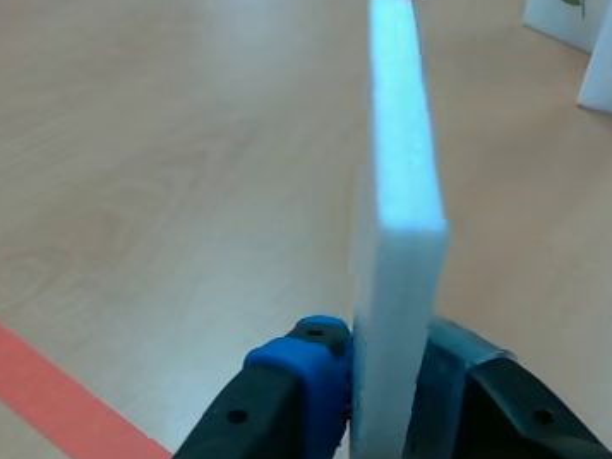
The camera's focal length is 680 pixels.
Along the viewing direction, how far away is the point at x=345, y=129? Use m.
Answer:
Around 0.304m.
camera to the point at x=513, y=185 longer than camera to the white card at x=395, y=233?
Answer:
Yes.
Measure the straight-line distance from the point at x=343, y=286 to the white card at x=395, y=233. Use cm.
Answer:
About 17.3cm.
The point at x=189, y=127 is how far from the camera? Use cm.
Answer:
It's 30.6cm away.
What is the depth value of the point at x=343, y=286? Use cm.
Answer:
The camera is 23.6cm from the point at x=343, y=286.
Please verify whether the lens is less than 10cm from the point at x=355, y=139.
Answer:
No.
